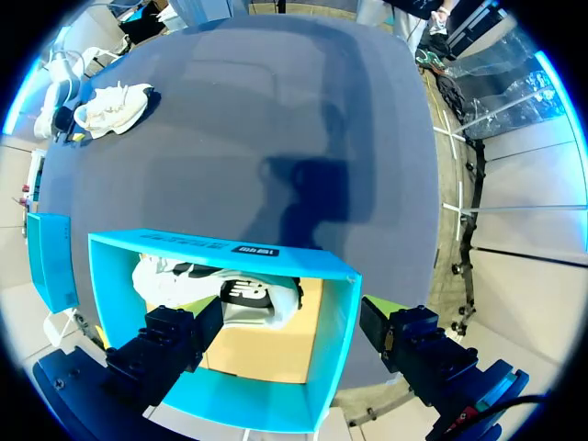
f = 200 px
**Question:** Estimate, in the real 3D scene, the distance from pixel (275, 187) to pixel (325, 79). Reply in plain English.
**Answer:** Around 25 cm, point to point.

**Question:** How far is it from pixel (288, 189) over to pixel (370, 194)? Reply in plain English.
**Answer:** They're about 14 cm apart.

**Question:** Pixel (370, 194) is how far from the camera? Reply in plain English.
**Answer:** Its depth is about 31 cm.

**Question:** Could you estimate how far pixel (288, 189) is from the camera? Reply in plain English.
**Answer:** Pixel (288, 189) sits about 31 cm away.

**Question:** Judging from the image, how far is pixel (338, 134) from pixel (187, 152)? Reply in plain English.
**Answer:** Around 28 cm, point to point.

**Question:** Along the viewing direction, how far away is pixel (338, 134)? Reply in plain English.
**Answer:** It's roughly 31 cm from the lens.

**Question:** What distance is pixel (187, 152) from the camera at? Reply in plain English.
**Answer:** About 31 cm from the camera.

